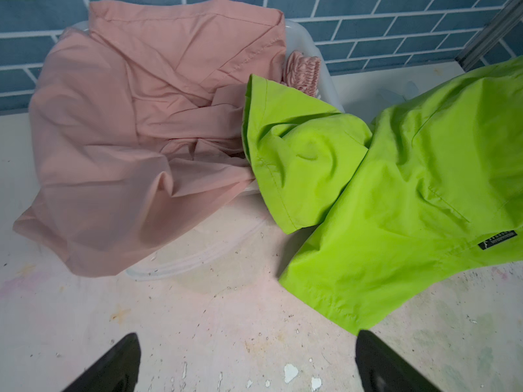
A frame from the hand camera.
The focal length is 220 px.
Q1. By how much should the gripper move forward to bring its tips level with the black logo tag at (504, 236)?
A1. 17cm

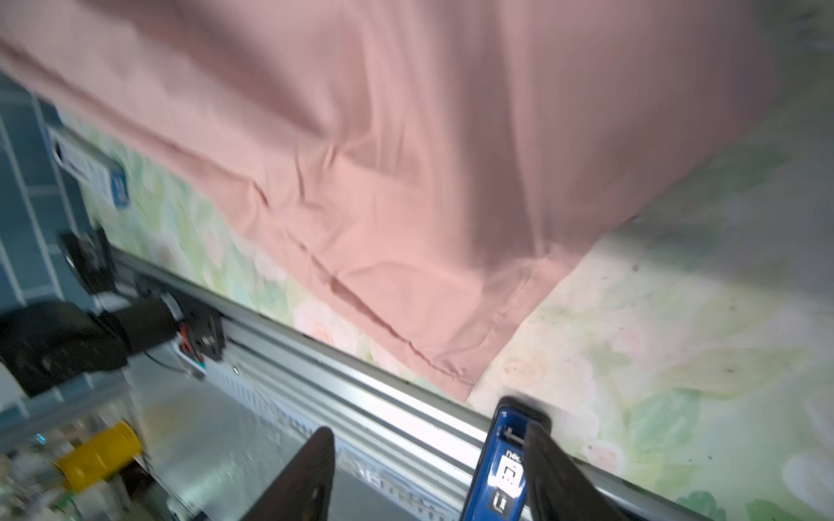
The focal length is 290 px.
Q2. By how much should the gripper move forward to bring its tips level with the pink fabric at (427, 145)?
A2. 10cm

